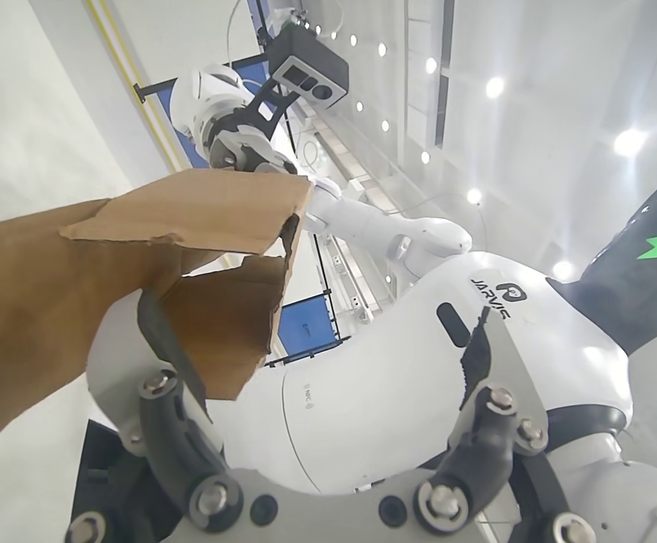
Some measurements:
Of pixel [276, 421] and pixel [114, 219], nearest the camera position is pixel [114, 219].
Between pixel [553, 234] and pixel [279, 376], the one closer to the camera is pixel [279, 376].
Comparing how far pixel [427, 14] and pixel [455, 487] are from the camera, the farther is pixel [427, 14].
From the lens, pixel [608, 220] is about 355.6 centimeters away.
